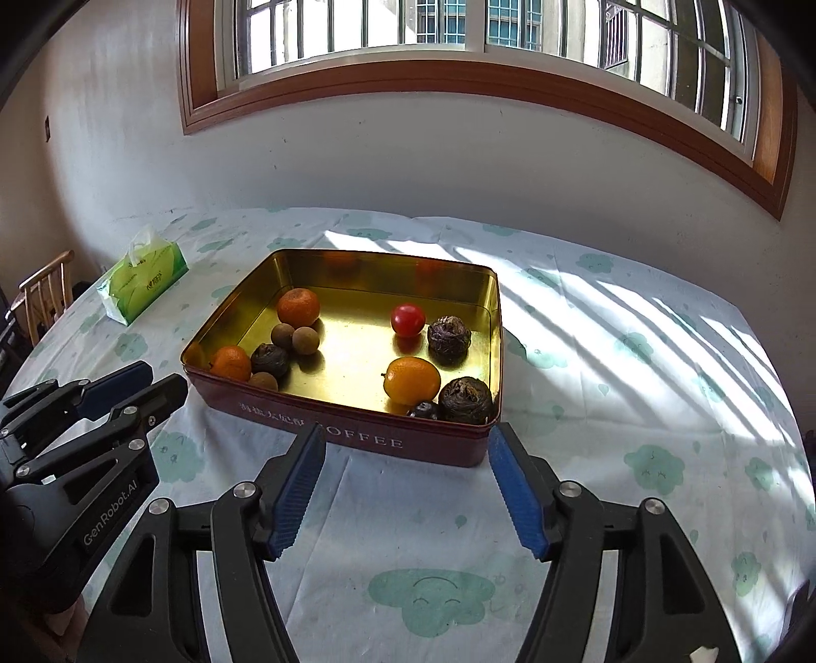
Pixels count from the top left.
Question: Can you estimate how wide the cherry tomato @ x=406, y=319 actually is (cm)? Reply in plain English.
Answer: Somewhere near 3.0 cm.

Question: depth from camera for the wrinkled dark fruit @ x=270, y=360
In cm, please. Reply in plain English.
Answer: I'd estimate 23.8 cm.

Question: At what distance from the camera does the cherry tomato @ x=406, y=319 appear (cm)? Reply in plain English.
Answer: 27.0 cm or so.

